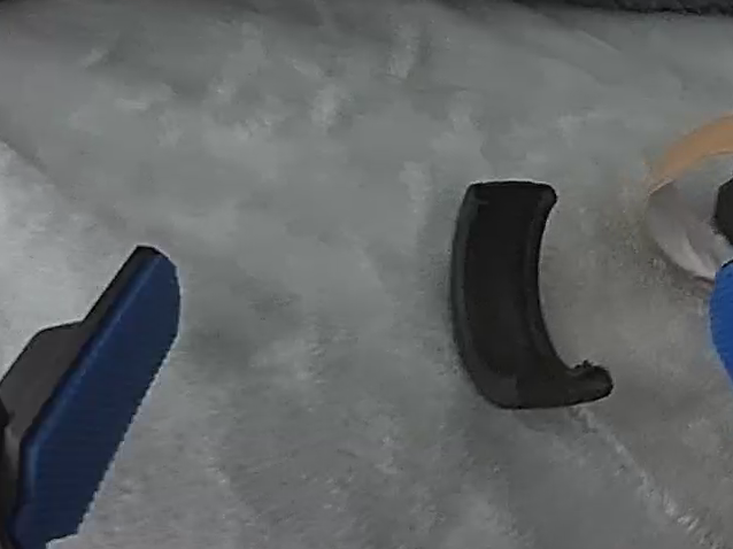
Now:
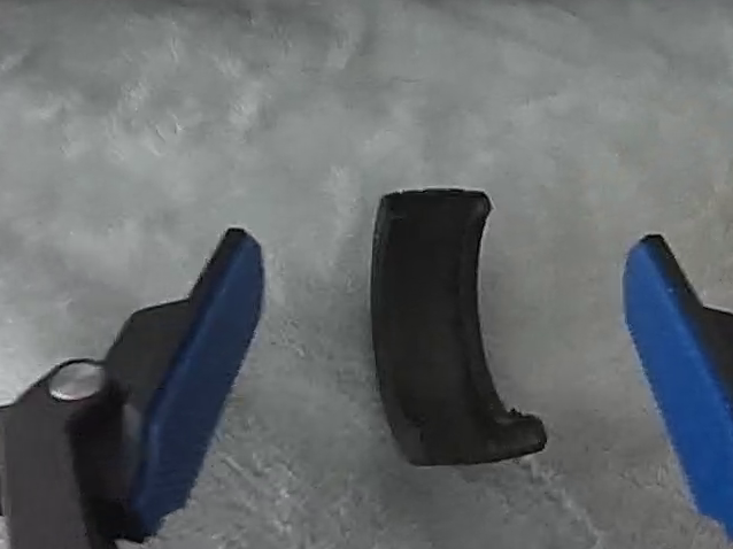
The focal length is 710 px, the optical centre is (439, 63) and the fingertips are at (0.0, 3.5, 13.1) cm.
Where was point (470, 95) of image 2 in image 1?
[519, 105]
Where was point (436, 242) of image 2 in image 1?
[507, 227]
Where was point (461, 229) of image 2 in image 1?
[529, 216]
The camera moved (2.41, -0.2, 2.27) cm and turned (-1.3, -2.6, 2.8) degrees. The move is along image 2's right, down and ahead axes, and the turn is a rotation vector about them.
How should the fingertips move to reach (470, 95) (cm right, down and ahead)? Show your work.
In image 1: (519, 105)
Lens distortion: small
Without the rotation = (519, 105) rotated by (1.3, 2.6, -2.8) degrees = (553, 84)
Shift in x = 553 - 470 = 83 px
Pixels from centre = 553 - 439 = 114 px
Depth = (focal length * move right - pixels from centre * move ahead) / shift = (710 * 2.41 - 114 * 2.27) / 83 = (1711.1 - 258.78) / 83 = 1452.32 / 83 = 17.5 cm
Right of the camera = (x - centre x) * depth / focal length = (470 - 439) * 17.5 / 710 = 0.8 cm
Down from the camera = (y - centre y) * depth / focal length = (95 - 63) * 17.5 / 710 = 0.8 cm
Offset = (right, down, depth) - fingertips = (0.8, 0.8, 17.5) - (0.0, 3.5, 13.1) = (0.8, -2.7, 4.4) cm
Would the fingertips close on that exact spot? no
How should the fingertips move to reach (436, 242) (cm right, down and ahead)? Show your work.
In image 1: (507, 227)
Lens distortion: small
Without the rotation = (507, 227) rotated by (1.3, 2.6, -2.8) degrees = (547, 207)
Shift in x = 547 - 436 = 111 px
Pixels from centre = 547 - 439 = 108 px
Depth = (focal length * move right - pixels from centre * move ahead) / shift = (710 * 2.41 - 108 * 2.27) / 111 = (1711.1 - 245.16) / 111 = 1465.94 / 111 = 13.2 cm
Right of the camera = (x - centre x) * depth / focal length = (436 - 439) * 13.2 / 710 = -0.1 cm
Down from the camera = (y - centre y) * depth / focal length = (242 - 63) * 13.2 / 710 = 3.3 cm
Offset = (right, down, depth) - fingertips = (-0.1, 3.3, 13.2) - (0.0, 3.5, 13.1) = (-0.1, -0.2, 0.1) cm
Would the fingertips close on that exact spot? yes
